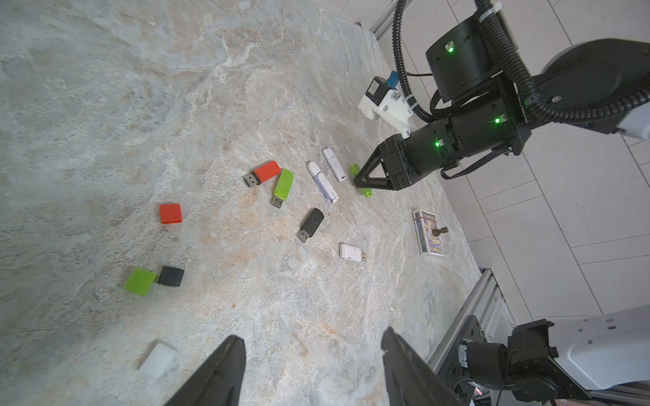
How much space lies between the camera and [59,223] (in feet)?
0.55

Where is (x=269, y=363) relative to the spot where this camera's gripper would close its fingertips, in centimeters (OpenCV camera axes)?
(-4.5, 8.8, 12.8)

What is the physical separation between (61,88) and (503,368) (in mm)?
606

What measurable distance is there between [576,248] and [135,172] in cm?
80.8

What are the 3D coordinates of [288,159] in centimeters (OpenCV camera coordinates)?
(-3.9, -7.0, 32.1)

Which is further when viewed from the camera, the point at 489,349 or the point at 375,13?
the point at 375,13

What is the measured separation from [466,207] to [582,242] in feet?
0.74

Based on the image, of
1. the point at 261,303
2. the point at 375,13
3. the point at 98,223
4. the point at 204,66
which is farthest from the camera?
the point at 375,13

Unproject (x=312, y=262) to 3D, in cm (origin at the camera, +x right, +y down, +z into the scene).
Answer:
(-0.5, 6.0, 29.0)

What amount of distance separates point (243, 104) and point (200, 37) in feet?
0.31

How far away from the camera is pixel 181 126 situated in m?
0.24

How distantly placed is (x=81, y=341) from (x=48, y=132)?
0.498 ft

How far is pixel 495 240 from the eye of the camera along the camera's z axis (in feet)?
1.97

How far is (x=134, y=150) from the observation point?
0.21m

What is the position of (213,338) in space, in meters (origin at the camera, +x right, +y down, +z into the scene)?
(-0.091, 0.104, 0.202)

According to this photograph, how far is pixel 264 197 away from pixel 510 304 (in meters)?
0.72

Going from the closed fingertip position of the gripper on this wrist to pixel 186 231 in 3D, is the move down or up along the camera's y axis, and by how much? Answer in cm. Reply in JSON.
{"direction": "up", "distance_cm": 3.4}

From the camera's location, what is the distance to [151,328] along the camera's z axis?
0.18 meters

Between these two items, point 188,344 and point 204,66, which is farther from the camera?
point 204,66

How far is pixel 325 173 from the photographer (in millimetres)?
358

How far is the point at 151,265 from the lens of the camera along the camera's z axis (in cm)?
19.1

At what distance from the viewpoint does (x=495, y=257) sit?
0.61m

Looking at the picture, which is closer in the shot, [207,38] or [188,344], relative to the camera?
[188,344]

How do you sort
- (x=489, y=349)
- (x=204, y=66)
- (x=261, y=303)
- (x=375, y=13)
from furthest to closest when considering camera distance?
(x=375, y=13), (x=489, y=349), (x=204, y=66), (x=261, y=303)

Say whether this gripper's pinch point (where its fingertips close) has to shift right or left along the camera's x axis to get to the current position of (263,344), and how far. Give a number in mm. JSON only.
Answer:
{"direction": "left", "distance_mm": 52}

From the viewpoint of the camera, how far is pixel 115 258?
179 millimetres

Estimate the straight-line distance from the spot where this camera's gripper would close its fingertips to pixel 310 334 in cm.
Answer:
18.1
